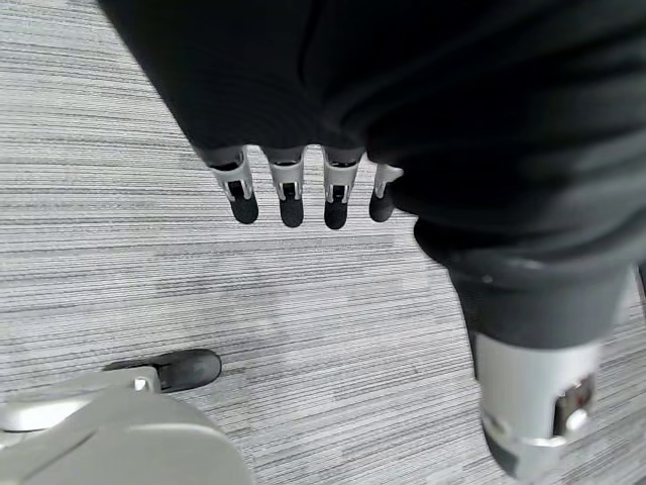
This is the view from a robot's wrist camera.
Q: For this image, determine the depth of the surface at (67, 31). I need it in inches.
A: 22.4 in.
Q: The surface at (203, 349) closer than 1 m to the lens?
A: Yes.
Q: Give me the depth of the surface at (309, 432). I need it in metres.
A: 0.614 m.
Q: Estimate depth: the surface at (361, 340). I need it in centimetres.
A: 68.6 cm.
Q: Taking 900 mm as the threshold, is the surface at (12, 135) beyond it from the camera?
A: No.
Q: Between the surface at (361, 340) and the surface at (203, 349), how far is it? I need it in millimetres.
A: 322 mm.
